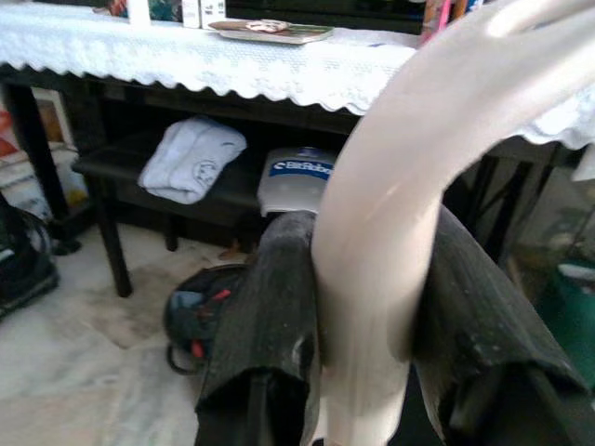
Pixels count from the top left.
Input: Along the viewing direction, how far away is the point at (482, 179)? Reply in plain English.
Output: The distance from the camera to the point at (482, 179) is 41.1 inches.
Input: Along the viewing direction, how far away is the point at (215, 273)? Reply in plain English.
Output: The distance from the camera to the point at (215, 273) is 34.4 inches.
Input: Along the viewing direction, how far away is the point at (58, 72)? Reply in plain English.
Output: The distance from the camera to the point at (58, 72) is 34.3 inches.
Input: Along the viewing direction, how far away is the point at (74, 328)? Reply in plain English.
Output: The distance from the camera to the point at (74, 328) is 41.4 inches.
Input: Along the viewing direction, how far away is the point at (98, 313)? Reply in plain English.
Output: The distance from the camera to the point at (98, 313) is 43.4 inches.
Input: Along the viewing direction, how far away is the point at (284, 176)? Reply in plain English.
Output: The distance from the camera to the point at (284, 176) is 32.7 inches.
